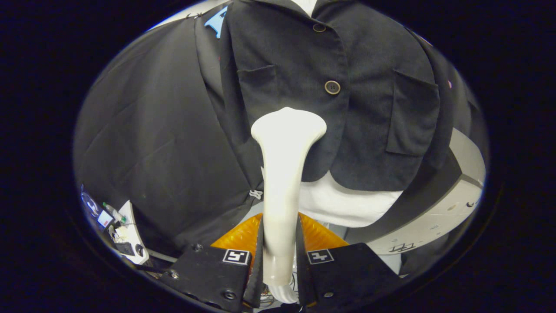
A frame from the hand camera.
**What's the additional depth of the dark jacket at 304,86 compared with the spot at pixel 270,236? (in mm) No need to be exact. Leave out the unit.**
66

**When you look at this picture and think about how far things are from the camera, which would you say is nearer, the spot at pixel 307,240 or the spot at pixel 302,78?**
spot at pixel 307,240

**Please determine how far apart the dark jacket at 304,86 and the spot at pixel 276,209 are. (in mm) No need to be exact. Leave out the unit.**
176

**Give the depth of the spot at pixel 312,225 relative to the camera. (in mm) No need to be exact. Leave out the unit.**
109

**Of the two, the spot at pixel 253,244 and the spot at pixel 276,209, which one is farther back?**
spot at pixel 276,209

